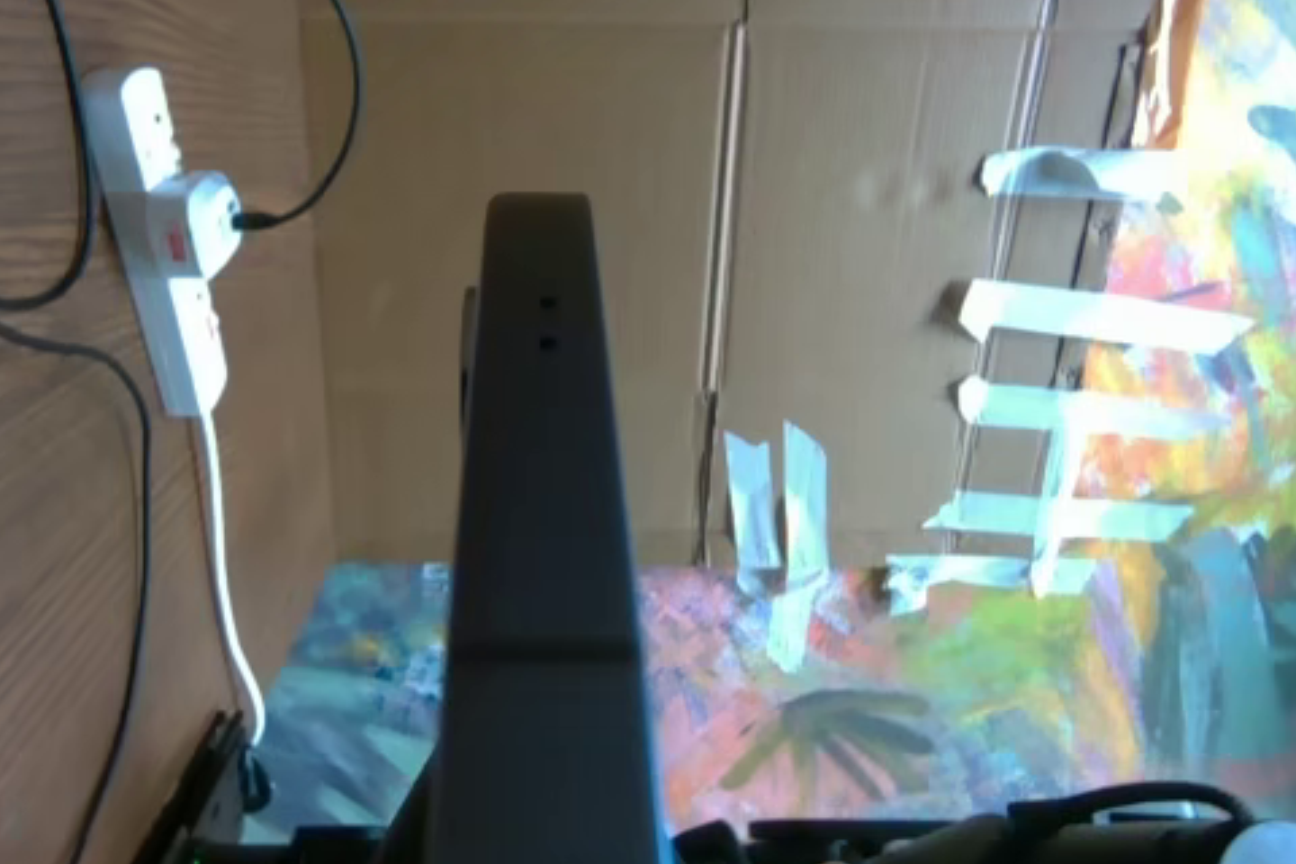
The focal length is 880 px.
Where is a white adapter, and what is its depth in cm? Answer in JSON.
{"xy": [171, 209], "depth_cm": 47.3}
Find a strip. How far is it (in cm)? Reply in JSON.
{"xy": [1084, 314], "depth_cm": 98.8}
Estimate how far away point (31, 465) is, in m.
0.413
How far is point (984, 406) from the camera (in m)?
1.029
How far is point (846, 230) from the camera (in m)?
0.958
